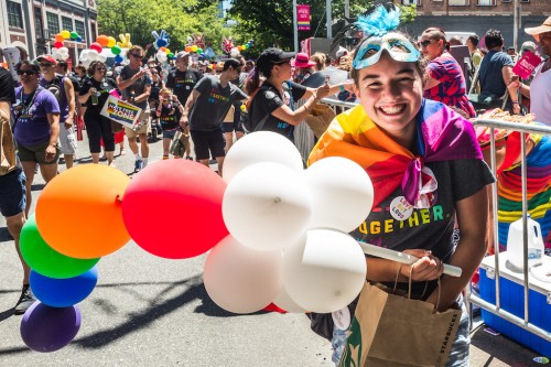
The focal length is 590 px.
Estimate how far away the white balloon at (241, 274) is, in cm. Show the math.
Edges: (230, 236), (230, 312)
Real span ≈ 22.3 cm
Span in pixels = 312 - 236 = 76 px
Depth = focal length * real span / span in pixels = 590 * 22.3 / 76 = 173.1 cm
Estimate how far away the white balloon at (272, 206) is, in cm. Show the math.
Edges: (221, 206), (311, 206)
Real span ≈ 23.7 cm
Span in pixels = 311 - 221 = 90 px
Depth = focal length * real span / span in pixels = 590 * 23.7 / 90 = 155.4 cm
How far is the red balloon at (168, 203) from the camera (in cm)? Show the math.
Edges: (121, 208), (222, 209)
Real span ≈ 28.2 cm
Span in pixels = sqrt((222 - 121)^2 + (209 - 208)^2) = 101 px
Depth = focal length * real span / span in pixels = 590 * 28.2 / 101 = 164.7 cm
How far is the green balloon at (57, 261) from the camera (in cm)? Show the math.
Edges: (22, 227), (88, 271)
Real span ≈ 26.6 cm
Span in pixels = sqrt((88 - 22)^2 + (271 - 227)^2) = 79 px
Depth = focal length * real span / span in pixels = 590 * 26.6 / 79 = 198.7 cm
